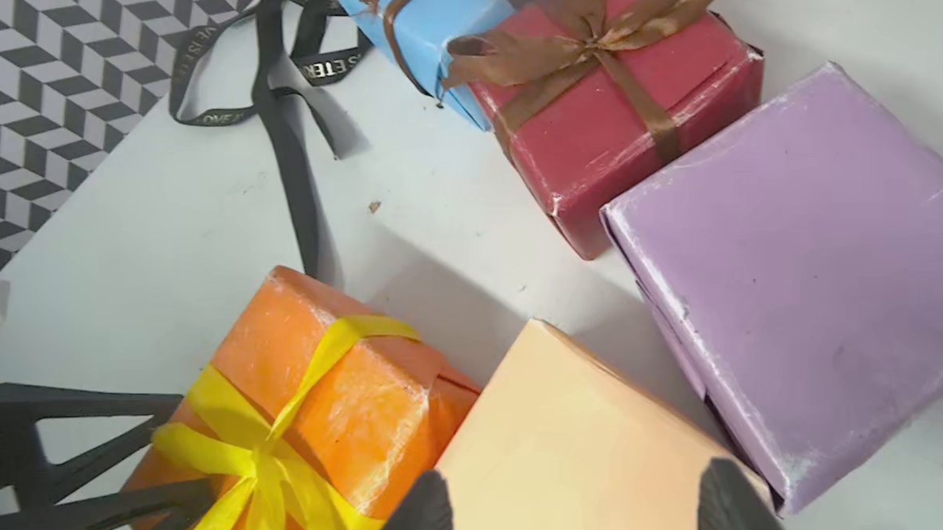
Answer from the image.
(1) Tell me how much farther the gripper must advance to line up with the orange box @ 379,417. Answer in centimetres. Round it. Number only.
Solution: 11
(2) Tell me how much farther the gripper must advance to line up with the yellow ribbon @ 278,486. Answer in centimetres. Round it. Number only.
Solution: 9
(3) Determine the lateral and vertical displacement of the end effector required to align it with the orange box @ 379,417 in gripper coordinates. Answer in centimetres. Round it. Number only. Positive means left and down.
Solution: [8, 11]
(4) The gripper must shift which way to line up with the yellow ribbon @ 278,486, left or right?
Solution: left
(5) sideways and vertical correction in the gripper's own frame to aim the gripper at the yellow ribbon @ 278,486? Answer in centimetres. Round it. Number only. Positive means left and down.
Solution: [12, 13]
